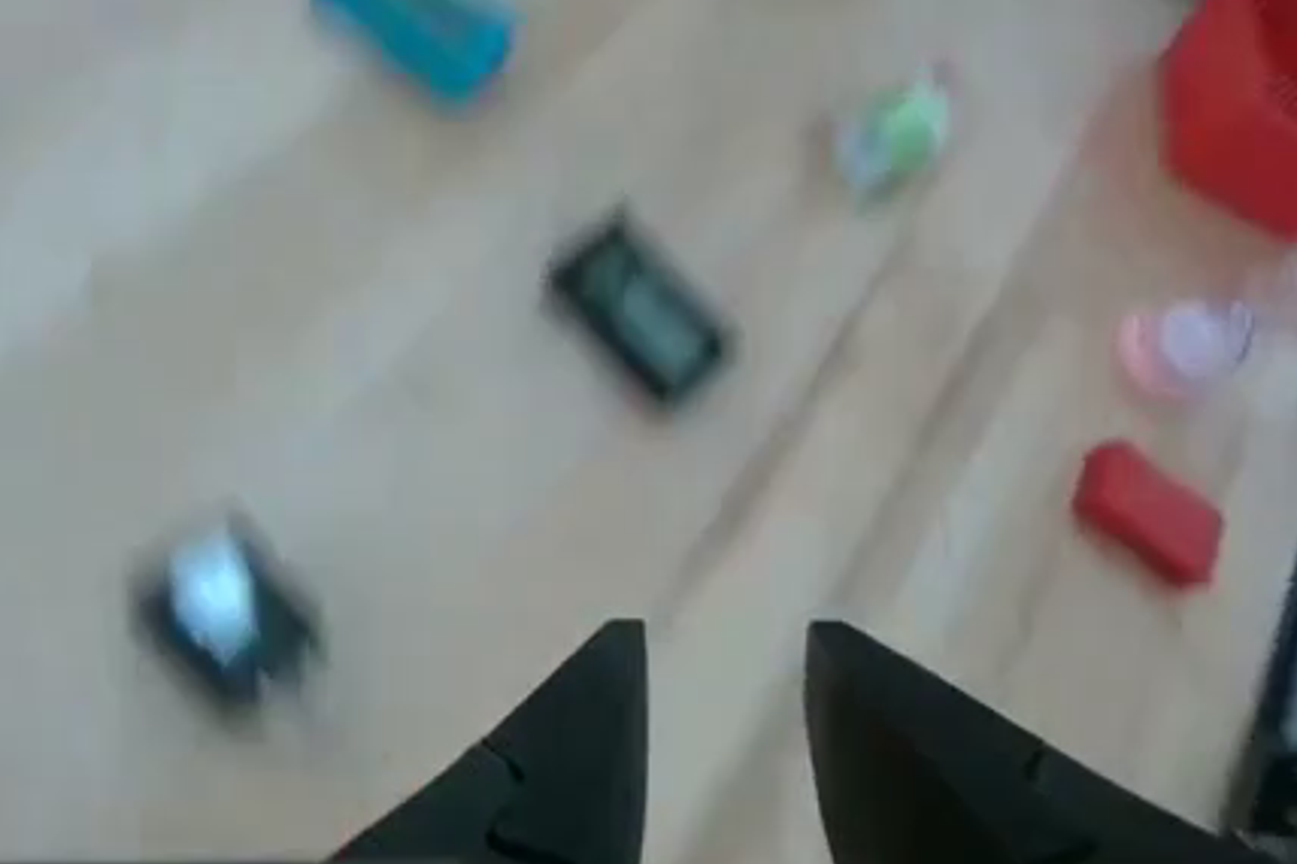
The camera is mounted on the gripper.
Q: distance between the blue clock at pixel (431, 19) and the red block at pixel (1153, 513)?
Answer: The actual distance between the blue clock at pixel (431, 19) and the red block at pixel (1153, 513) is close to 32.3 cm.
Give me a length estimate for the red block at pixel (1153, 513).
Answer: The true length of the red block at pixel (1153, 513), not its pixel size, is 6.3 cm.
